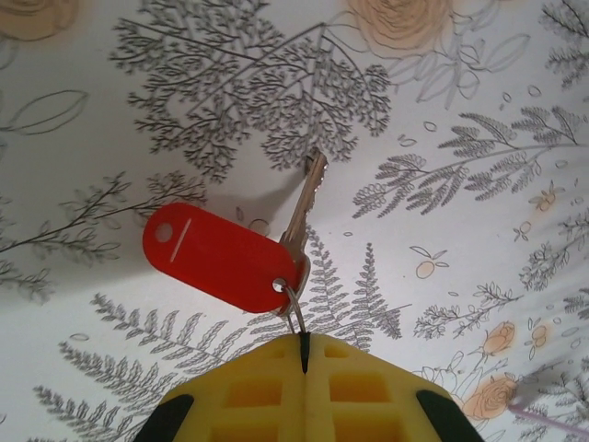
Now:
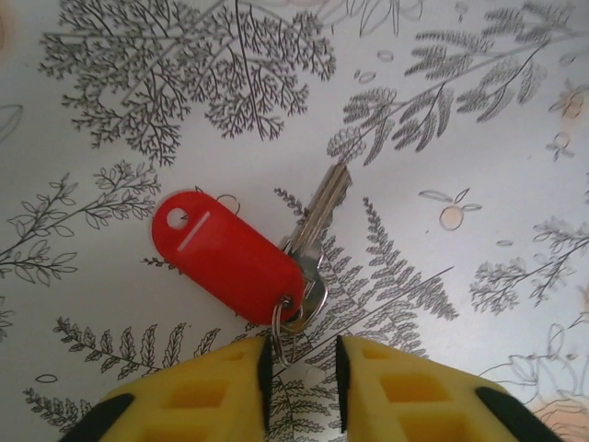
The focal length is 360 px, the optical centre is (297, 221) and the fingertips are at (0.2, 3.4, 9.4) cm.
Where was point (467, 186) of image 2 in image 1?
[445, 248]
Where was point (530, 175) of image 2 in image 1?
[492, 248]
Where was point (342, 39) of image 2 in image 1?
[401, 101]
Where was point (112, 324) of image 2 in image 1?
[142, 305]
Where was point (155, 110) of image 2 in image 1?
[218, 129]
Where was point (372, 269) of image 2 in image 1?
[354, 296]
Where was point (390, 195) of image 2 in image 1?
[389, 245]
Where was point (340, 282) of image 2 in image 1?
[329, 302]
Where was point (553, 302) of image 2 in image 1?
[465, 337]
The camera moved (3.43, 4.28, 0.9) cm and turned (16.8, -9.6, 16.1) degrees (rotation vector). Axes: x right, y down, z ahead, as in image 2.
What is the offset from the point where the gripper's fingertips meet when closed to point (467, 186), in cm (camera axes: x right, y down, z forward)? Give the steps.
Match in image 1: (445, 248)
Lens distortion: small
Without the rotation = (445, 248) rotated by (-16.8, 9.6, -16.1) degrees = (550, 307)
Disparity in y = 307 − 186 = 121 px
Pixels from centre = 307 − 221 = 86 px
Depth = (focal length × move down − pixels from centre × move ahead) / disparity = (360 × 4.28 − 86 × 0.9) / 121 = (1540.8 − 77.4) / 121 = 1463.4 / 121 = 12.1 cm
Right of the camera = (x − centre x) × depth / focal length = (467 − 297) × 12.1 / 360 = 5.7 cm
Down from the camera = (y − centre y) × depth / focal length = (186 − 221) × 12.1 / 360 = -1.2 cm
From the fingertips = (right, down, depth) − fingertips = (5.7, -1.2, 12.1) − (0.2, 3.4, 9.4) = (5.5, -4.6, 2.7) cm
Is that point where the fingertips would close? no
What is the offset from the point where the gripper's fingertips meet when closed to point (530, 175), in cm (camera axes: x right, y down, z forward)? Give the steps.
Match in image 1: (492, 248)
Lens distortion: small
Without the rotation = (492, 248) rotated by (-16.8, 9.6, -16.1) degrees = (606, 292)
Disparity in y = 292 − 175 = 117 px
Pixels from centre = 292 − 221 = 71 px
Depth = (focal length × move down − pixels from centre × move ahead) / disparity = (360 × 4.28 − 71 × 0.9) / 117 = (1540.8 − 63.9) / 117 = 1476.9 / 117 = 12.6 cm
Right of the camera = (x − centre x) × depth / focal length = (530 − 297) × 12.6 / 360 = 8.2 cm
Down from the camera = (y − centre y) × depth / focal length = (175 − 221) × 12.6 / 360 = -1.6 cm
From the fingertips = (right, down, depth) − fingertips = (8.2, -1.6, 12.6) − (0.2, 3.4, 9.4) = (8.0, -5.0, 3.2) cm
Is that point where the fingertips would close? no
